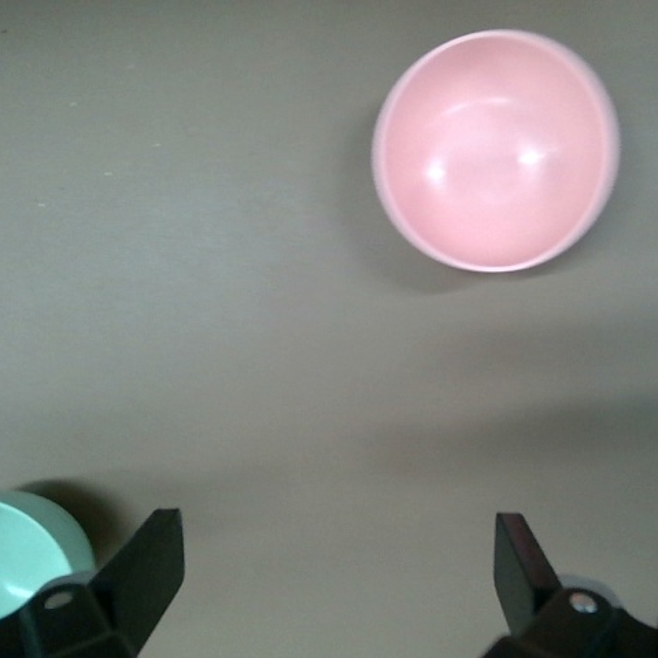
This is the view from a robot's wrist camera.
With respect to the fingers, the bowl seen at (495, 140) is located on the right.
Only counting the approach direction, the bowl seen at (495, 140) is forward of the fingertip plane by 19.8 cm.
